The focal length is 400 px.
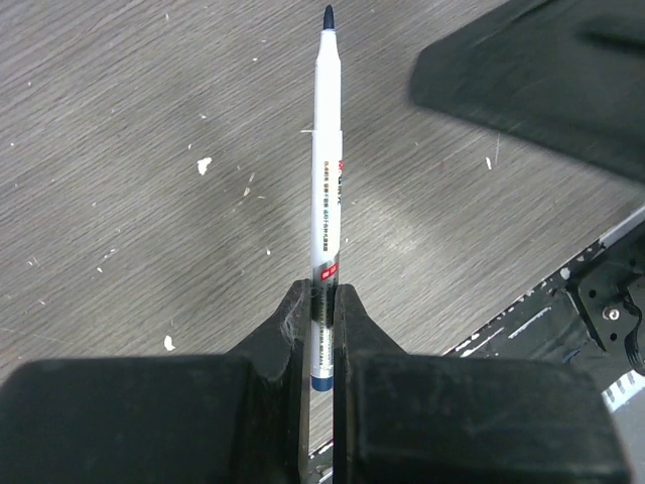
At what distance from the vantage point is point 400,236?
10.12 inches

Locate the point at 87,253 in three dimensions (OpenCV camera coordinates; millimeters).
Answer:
(-131, 6, 218)

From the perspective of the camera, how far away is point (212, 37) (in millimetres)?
220

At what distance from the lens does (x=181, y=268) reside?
230 mm

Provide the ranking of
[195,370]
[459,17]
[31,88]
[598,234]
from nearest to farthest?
1. [195,370]
2. [31,88]
3. [459,17]
4. [598,234]

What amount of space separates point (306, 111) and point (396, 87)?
6.0 centimetres

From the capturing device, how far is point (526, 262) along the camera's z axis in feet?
0.918

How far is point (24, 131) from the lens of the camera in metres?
0.205

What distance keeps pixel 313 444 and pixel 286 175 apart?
6.86 inches

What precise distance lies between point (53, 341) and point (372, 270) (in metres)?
0.190

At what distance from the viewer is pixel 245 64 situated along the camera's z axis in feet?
0.740

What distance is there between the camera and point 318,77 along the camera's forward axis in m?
0.121

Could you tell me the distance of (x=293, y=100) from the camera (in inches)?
9.20

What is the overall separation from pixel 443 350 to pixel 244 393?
259 mm

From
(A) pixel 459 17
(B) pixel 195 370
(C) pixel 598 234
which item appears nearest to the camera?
(B) pixel 195 370

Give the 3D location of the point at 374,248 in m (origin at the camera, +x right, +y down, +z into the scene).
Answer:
(0.033, 0.003, 0.254)

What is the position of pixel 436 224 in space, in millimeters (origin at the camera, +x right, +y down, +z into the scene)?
(76, -13, 262)

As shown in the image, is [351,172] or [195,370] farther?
[351,172]

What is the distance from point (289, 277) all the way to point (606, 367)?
0.256 meters

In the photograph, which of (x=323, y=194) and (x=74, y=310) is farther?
(x=74, y=310)

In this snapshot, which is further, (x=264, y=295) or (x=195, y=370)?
(x=264, y=295)

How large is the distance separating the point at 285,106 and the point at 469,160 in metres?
0.125

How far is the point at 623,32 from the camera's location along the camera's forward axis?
0.074 m
